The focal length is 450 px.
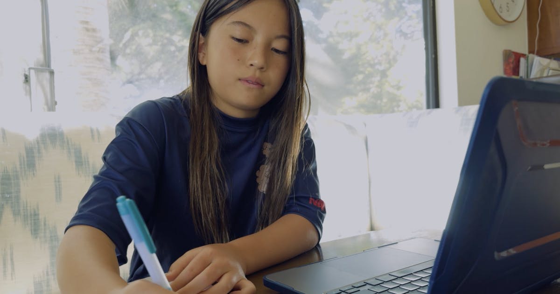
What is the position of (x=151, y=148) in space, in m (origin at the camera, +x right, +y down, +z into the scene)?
(-0.22, 0.00, 0.77)

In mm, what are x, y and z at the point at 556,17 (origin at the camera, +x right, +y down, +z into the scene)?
(1685, -789, 2762)

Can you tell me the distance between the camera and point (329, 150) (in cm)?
168

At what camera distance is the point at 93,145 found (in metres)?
1.15

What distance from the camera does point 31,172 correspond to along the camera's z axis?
1.05 m

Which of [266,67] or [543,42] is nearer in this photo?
[266,67]

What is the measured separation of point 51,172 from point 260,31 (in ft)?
2.05

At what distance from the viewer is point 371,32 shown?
246 cm

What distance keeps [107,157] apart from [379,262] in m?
0.43

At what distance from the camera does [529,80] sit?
0.31 metres

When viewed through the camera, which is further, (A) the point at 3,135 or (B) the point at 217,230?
(A) the point at 3,135

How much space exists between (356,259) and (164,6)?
1468 mm

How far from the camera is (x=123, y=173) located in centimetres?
67

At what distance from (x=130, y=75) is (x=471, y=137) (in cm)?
161

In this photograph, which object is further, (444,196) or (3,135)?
(444,196)

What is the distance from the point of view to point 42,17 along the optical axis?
1522 mm

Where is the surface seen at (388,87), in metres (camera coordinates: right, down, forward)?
(0.61, -0.33, 2.53)

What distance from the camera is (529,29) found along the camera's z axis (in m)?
2.91

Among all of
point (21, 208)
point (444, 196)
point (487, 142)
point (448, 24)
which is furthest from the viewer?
point (448, 24)

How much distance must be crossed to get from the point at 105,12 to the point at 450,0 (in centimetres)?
177

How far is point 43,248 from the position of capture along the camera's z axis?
1041 millimetres

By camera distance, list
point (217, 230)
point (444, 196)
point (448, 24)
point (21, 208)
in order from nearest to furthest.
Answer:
point (217, 230) → point (21, 208) → point (444, 196) → point (448, 24)

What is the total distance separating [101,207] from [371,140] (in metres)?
1.39
